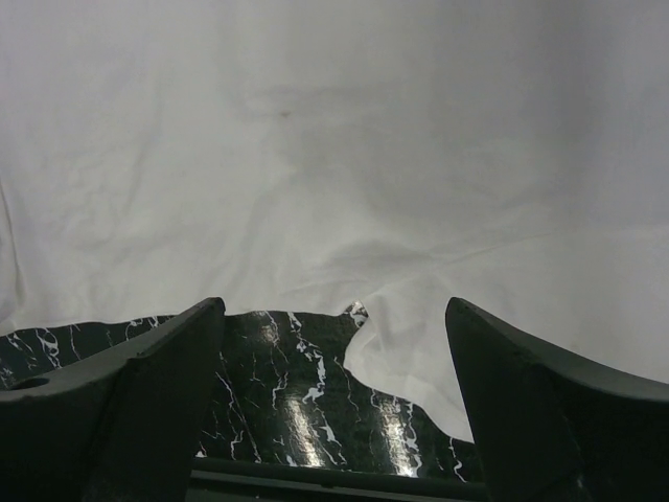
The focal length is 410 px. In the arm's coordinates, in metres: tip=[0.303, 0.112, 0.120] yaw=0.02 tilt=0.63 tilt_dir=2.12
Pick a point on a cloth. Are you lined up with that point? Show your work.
Cloth: at (312, 156)
Spot straight below the gripper: (396, 232)
Offset right in the picture ~ -0.051 m
Offset up in the picture ~ 0.043 m
Picture right, in the arm's axes = (cos(yaw), sin(yaw)) = (cos(0.02), sin(0.02)) = (1.000, 0.020)
Picture up, in the arm's axes = (-sin(yaw), cos(yaw)) = (-0.020, 1.000)
Move = offset right * picture right + offset up * picture up = -0.051 * (1.000, 0.020) + 0.043 * (-0.020, 1.000) = (-0.052, 0.042) m
Goal = tip + move = (0.303, 0.112) + (-0.052, 0.042) = (0.251, 0.154) m
Distance to move = sqrt((-0.052)**2 + 0.042**2) = 0.067 m
Lined up (within 0.02 m)? 0.067 >= 0.02, so no
